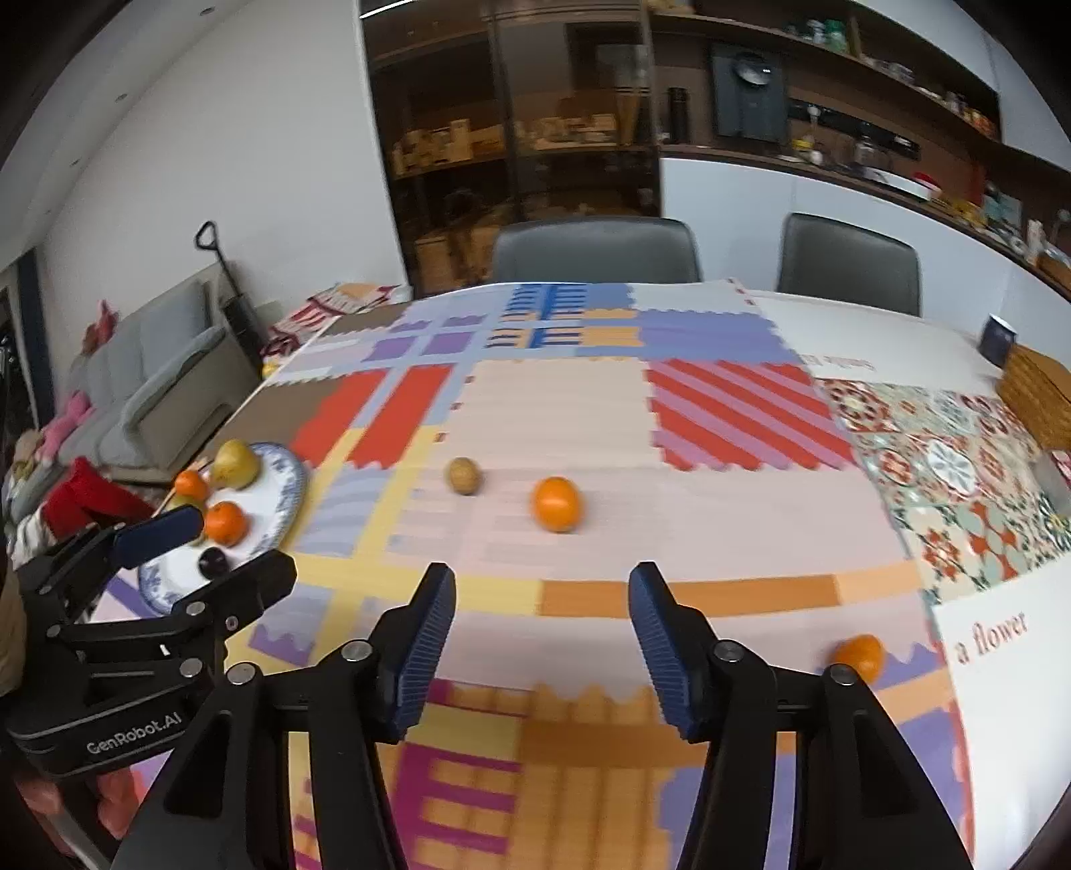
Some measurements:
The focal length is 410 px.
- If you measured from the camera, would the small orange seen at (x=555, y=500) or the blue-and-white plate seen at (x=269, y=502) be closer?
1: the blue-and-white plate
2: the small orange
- 2
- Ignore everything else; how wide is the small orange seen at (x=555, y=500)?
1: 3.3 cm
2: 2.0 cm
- 1
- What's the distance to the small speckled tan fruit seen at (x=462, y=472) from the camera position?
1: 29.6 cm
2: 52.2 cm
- 1
